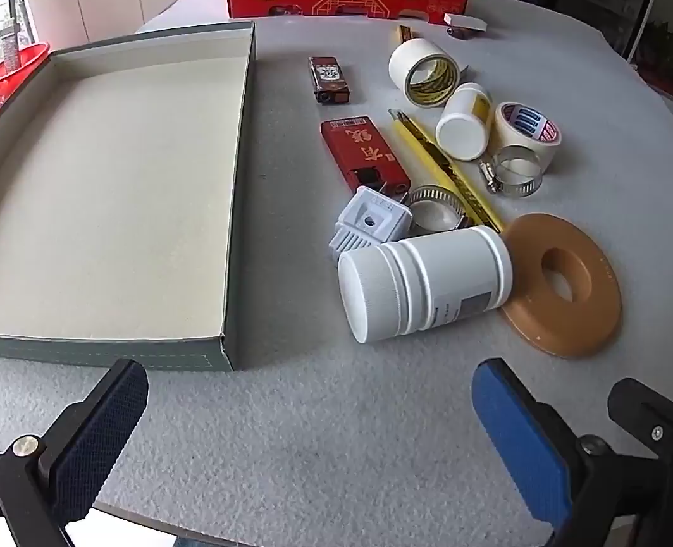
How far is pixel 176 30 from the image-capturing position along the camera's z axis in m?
0.27

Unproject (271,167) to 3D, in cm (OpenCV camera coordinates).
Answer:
(-3.8, -6.3, 22.3)

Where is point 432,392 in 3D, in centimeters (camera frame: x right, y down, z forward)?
(4.1, 5.1, 15.7)

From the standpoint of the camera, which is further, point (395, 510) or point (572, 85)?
point (572, 85)

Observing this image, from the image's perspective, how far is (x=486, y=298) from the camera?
15.3 cm

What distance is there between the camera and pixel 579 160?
263 mm

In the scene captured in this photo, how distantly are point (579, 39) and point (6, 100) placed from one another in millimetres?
761

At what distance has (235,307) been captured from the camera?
0.17 m

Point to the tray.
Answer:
[229,198]

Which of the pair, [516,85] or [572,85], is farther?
[572,85]

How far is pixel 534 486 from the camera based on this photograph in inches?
2.81

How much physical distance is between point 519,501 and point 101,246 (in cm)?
23.2

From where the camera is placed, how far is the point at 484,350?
16.9 centimetres

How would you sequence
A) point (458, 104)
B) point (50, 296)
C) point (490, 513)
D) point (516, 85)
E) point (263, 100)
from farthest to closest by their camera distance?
point (516, 85) → point (263, 100) → point (458, 104) → point (50, 296) → point (490, 513)

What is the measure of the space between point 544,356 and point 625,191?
0.19 m

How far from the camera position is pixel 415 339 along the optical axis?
0.17 m

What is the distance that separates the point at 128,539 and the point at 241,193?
2.119 ft

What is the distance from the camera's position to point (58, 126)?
9.07 inches
